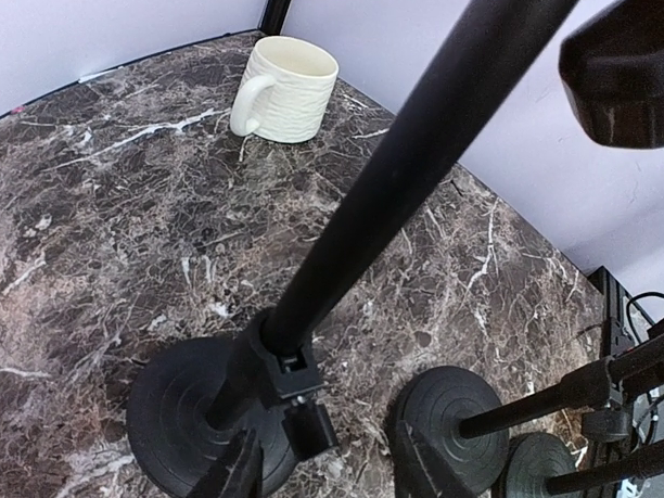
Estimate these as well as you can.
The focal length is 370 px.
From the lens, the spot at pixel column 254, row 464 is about three inches away.
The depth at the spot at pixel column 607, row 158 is seventeen inches.
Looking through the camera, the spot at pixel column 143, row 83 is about fifteen inches away.
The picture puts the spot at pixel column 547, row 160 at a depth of nineteen inches.
